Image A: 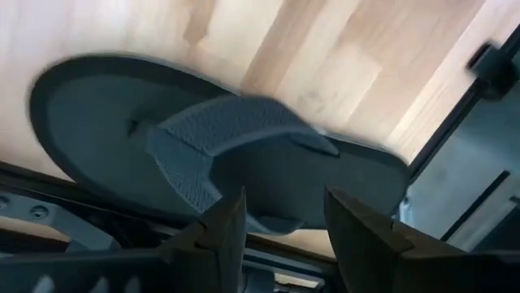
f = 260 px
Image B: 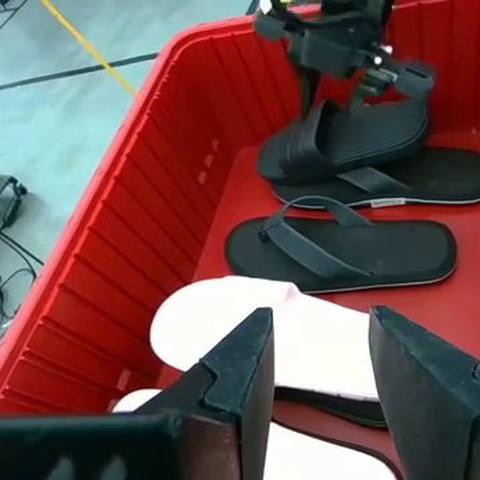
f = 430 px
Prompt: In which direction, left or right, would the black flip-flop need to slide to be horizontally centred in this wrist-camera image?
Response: Left.

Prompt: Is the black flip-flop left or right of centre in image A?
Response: Left.

